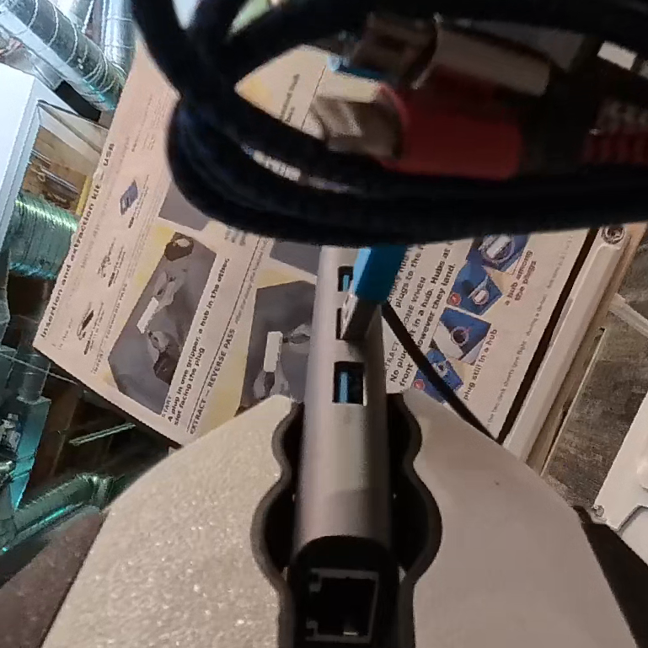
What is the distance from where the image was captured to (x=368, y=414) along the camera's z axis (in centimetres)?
10.8

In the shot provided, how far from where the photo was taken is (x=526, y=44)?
0.08m

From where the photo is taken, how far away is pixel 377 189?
0.271 feet

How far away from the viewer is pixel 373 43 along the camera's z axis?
0.257ft
